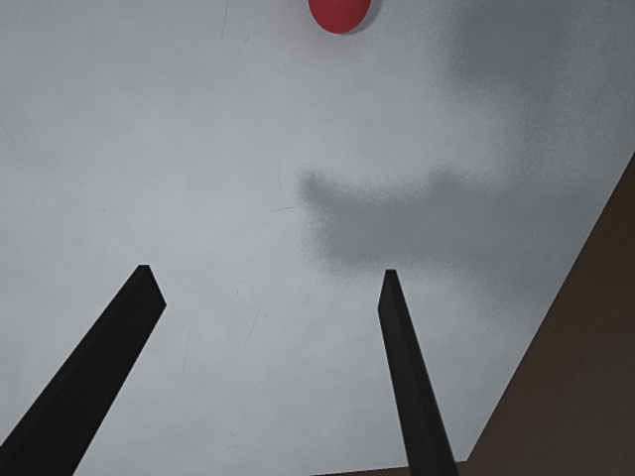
Of pixel <170, 464> and pixel <547, 410>, which sits deeper in the scene? Answer: Pixel <547, 410>.
Does pixel <316, 456> appear deeper in the image than pixel <535, 444>? Answer: No.
Is the separation between pixel <21, 267> and the camera under 50 centimetres? Answer: Yes.
how far away is pixel <244, 286> from the camera in this shot Answer: 25.3 centimetres.
Pixel <158, 348> is how far from the camera? Answer: 25.6 centimetres.
In three-dimensional space, how far apart are pixel <547, 410> and pixel <21, 267>? Answer: 253.4 centimetres.
